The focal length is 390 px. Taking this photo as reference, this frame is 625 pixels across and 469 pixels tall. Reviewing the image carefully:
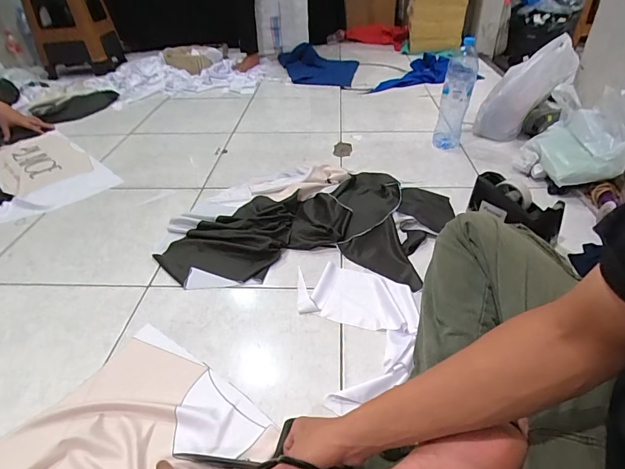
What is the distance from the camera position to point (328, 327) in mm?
695

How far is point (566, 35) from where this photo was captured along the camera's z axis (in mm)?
1051

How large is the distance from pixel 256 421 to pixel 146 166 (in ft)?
2.94

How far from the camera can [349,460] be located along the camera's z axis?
0.43 meters

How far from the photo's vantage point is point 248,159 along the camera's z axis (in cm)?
124.6

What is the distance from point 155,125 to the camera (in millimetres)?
1493

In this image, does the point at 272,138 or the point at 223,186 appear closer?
the point at 223,186

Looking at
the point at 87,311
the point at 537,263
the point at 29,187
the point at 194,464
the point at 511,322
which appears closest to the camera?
the point at 511,322

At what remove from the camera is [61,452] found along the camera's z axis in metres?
0.53

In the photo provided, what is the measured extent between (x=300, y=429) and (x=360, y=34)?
257.7 centimetres

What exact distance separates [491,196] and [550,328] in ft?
1.86

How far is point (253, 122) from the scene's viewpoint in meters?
1.45

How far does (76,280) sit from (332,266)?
0.55m

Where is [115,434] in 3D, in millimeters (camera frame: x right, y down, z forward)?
(-282, 285, 553)

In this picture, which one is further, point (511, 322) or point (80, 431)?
point (80, 431)

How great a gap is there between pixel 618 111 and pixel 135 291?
46.02 inches

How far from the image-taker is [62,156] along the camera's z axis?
1.33 m

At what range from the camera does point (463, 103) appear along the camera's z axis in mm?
1184

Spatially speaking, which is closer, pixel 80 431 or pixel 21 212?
pixel 80 431

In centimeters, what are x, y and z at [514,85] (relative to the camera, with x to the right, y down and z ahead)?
(60.5, -44.6, 115.9)

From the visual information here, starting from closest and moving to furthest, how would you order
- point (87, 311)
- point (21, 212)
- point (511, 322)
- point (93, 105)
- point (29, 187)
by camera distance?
point (511, 322), point (87, 311), point (21, 212), point (29, 187), point (93, 105)

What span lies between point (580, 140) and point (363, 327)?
0.81m

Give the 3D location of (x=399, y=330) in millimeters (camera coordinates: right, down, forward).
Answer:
(151, 165, 669)
